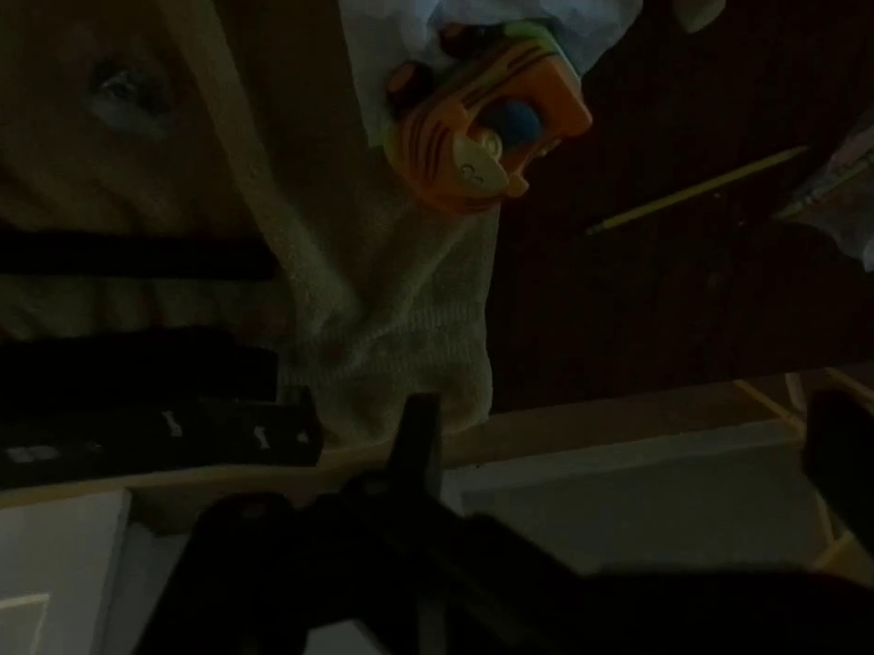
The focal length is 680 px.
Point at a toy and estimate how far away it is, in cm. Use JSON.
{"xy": [480, 124], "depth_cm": 38.0}
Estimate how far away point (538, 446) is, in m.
2.005
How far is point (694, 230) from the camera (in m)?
0.533
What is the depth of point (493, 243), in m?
0.494
